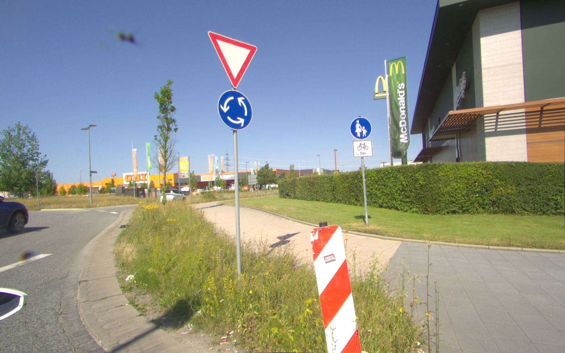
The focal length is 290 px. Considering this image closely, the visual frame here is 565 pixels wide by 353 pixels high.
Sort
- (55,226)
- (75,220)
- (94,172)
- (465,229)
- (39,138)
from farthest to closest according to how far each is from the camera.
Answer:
1. (39,138)
2. (94,172)
3. (75,220)
4. (55,226)
5. (465,229)

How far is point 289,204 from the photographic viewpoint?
1600 centimetres

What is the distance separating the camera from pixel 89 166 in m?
26.0

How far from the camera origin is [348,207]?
13.2 meters

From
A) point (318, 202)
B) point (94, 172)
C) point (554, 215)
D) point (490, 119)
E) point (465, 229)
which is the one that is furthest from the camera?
point (94, 172)

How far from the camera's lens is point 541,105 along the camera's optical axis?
12.3 meters

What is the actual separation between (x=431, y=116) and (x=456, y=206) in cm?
3013

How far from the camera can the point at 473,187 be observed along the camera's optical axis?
29.8 feet

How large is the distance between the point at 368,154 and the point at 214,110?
4.95 metres

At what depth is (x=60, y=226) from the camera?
10.7 metres

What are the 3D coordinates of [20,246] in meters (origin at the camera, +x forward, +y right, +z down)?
(6.91, -6.27, 1.50)

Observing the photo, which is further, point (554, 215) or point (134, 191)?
point (134, 191)

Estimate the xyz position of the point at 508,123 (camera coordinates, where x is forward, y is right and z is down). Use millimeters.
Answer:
(13380, 10424, -2595)

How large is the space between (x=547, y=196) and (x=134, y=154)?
50326 mm

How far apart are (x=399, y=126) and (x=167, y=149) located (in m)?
16.6

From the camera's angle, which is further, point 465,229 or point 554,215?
point 554,215

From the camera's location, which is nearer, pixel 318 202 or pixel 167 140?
pixel 167 140

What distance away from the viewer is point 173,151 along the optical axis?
1439 cm

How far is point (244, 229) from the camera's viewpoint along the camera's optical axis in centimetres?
896

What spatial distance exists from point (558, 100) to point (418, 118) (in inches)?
1063

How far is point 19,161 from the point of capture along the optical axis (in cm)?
3935

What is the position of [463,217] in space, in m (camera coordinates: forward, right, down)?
(8.80, 5.49, 1.05)

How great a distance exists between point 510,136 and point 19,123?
5430cm
